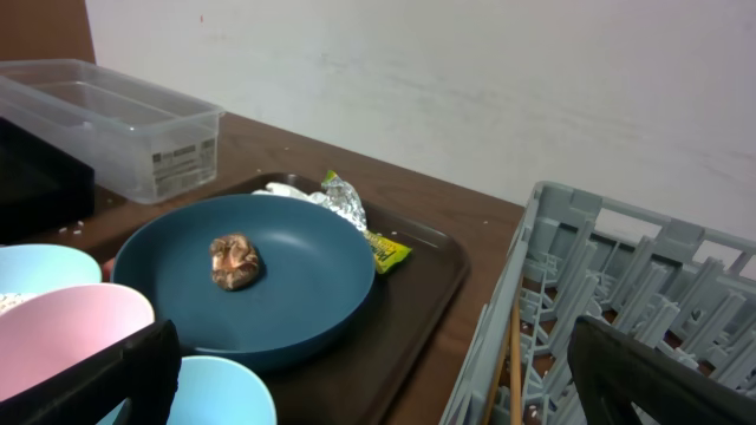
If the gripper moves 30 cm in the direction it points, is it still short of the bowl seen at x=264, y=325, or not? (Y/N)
N
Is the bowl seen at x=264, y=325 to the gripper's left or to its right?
Left
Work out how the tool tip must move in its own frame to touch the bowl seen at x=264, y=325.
9.1 cm to the left, 14.3 cm down, 17.2 cm forward
